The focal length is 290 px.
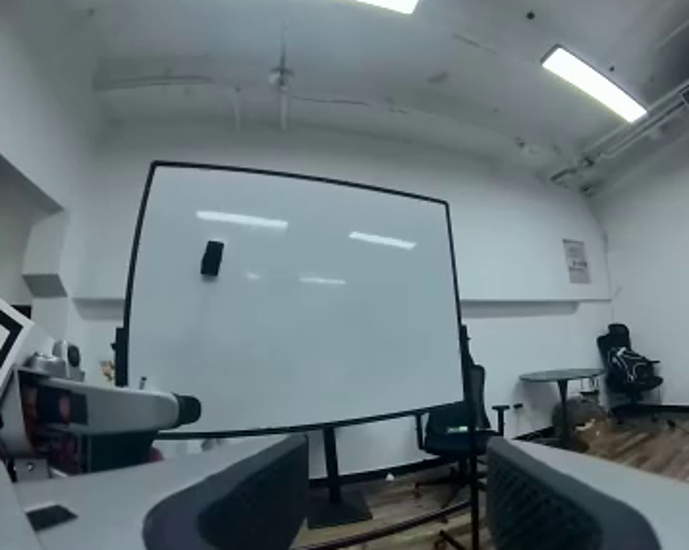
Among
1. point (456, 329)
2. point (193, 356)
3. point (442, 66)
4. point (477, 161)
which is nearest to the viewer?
point (193, 356)

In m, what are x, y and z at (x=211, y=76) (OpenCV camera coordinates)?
(-1.186, -1.702, 2.234)

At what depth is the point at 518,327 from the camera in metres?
2.714

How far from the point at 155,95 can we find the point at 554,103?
12.749 ft

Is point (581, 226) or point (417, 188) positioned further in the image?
point (581, 226)

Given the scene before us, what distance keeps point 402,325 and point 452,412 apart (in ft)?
4.912

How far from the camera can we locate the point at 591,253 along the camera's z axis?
3.127 meters

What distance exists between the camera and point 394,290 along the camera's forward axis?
3.726ft

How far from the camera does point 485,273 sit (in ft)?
8.898

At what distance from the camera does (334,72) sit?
2.353 metres

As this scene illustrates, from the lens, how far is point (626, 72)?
1.813 meters

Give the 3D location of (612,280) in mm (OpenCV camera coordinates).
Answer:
(3714, 12, 3056)

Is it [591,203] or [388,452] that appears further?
[591,203]

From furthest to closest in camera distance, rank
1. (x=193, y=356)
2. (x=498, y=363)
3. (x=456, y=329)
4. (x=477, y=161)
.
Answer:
(x=477, y=161)
(x=498, y=363)
(x=456, y=329)
(x=193, y=356)

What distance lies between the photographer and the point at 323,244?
1.109 m

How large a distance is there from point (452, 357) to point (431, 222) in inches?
23.84

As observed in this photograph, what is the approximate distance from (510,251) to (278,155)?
8.358 feet

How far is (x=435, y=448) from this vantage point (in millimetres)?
1604

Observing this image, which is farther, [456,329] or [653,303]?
[653,303]

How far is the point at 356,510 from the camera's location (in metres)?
1.658

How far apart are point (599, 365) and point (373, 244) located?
12.496 feet

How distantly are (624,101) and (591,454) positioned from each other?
319.0 centimetres

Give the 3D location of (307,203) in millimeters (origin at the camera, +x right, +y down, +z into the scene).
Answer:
(-145, -277, 1138)
